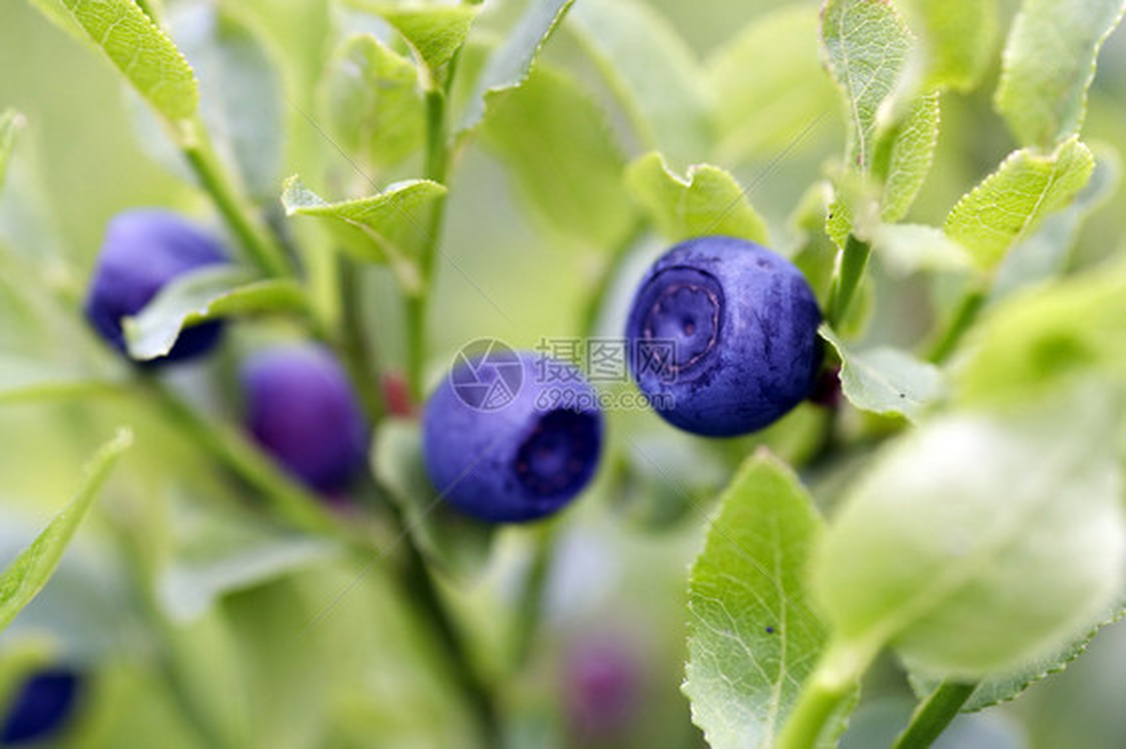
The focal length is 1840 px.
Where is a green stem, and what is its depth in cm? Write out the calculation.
Location: (245, 463)
Endpoints: (141, 377), (337, 533)
Span in the image = sqrt((337 - 141)^2 + (533 - 377)^2) = 251 px
Physical span: about 1.2 cm
Distance = focal length * physical span / span in the image = 1840 * 1.2 / 251 = 8.8 cm
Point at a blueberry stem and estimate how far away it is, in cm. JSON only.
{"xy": [233, 207], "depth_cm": 7.8}
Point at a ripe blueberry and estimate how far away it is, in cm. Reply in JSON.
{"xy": [724, 337], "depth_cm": 6.9}
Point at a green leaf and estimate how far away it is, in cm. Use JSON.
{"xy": [982, 539], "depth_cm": 5.4}
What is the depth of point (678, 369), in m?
0.071
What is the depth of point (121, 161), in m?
0.110
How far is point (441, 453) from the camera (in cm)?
7.7
